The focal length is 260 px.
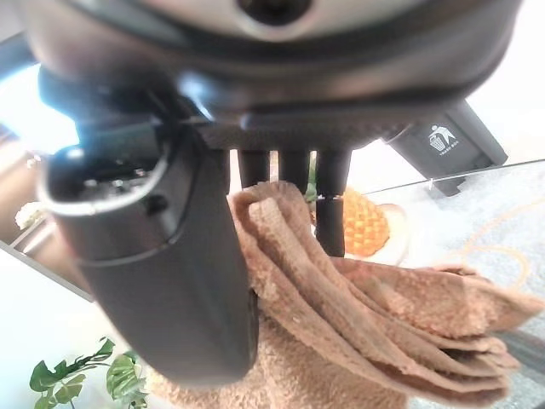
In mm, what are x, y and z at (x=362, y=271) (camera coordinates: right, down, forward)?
(36, 24, 102)

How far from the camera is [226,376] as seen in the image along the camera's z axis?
7.6 centimetres

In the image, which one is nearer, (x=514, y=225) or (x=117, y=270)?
(x=117, y=270)

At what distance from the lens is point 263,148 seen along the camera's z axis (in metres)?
0.091

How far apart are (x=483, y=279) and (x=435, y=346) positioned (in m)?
0.034

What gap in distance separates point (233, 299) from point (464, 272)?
0.336 ft

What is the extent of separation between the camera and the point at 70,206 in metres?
0.046

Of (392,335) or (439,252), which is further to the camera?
(439,252)

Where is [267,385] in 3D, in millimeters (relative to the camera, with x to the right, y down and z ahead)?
(-1, 61, 91)

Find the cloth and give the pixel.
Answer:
(341, 325)

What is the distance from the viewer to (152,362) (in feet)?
0.229

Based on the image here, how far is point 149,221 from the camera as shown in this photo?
0.158ft

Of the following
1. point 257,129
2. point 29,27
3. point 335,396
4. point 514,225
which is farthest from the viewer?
point 514,225

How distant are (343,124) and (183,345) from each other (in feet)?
0.225

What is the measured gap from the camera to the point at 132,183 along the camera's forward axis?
0.159ft

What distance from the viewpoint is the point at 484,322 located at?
9.7cm

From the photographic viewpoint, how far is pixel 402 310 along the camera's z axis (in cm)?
9.8

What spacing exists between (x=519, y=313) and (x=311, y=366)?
80 millimetres
